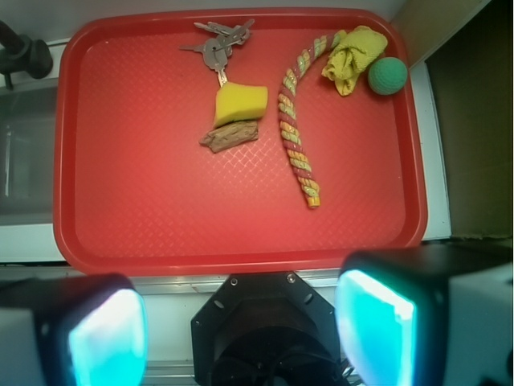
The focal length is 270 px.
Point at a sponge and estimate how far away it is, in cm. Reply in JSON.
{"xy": [238, 102], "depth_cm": 28.2}
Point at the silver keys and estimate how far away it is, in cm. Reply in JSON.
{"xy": [218, 45], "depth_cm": 31.0}
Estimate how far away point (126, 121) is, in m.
0.30
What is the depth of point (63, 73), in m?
0.30
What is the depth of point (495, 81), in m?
0.23
